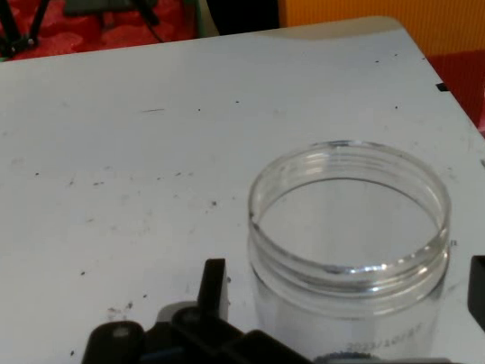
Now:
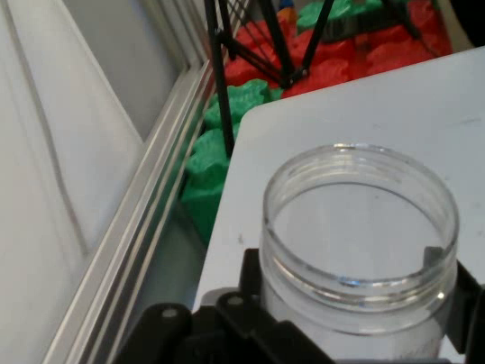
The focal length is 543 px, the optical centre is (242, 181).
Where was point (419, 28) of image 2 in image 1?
[159, 16]
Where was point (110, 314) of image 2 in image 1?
out of view
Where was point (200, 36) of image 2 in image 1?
out of view
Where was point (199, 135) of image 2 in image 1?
out of view
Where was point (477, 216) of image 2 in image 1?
[120, 207]
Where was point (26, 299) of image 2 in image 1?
out of view
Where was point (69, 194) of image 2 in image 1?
out of view
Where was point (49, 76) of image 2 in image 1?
out of view
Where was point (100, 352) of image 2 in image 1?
out of view
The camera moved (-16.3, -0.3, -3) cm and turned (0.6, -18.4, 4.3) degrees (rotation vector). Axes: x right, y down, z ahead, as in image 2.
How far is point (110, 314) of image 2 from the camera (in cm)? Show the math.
In image 1: out of view, so can't triangulate
Estimated depth ~ 61.2 cm
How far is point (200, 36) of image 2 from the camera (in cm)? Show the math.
In image 1: out of view, so can't triangulate
Estimated depth ~ 108.9 cm
